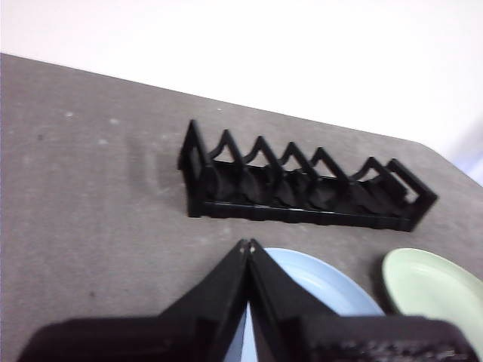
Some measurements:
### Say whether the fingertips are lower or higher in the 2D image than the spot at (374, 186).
In the 2D image, the fingertips appear lower than the spot at (374, 186).

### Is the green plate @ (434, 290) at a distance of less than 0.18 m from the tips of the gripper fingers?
No

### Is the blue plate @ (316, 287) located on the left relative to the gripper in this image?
No

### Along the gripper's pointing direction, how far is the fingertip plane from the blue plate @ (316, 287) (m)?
Estimated 0.207 m.

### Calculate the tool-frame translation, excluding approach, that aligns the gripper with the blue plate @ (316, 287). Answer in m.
Move 0.078 m to the right and 0.177 m down.

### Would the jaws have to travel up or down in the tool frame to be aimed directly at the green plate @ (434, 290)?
It's down in the gripper's frame.

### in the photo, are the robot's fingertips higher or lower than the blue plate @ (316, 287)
The robot's fingertips are higher in the photo.

